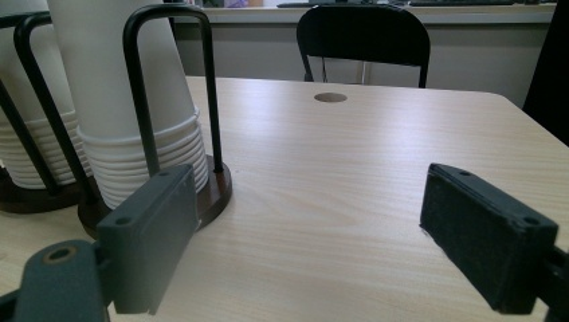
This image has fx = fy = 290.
> Can you tell how far the surface at (303, 211) is from the camera? (Unit: centimetres)
roughly 20.9 cm
> what is distance of the surface at (290, 236) to the camera
(Unit: centimetres)
roughly 18.7 cm
> is the surface at (79, 199) further away than 12 cm from cam
Write 1 for yes and 0 for no.
1
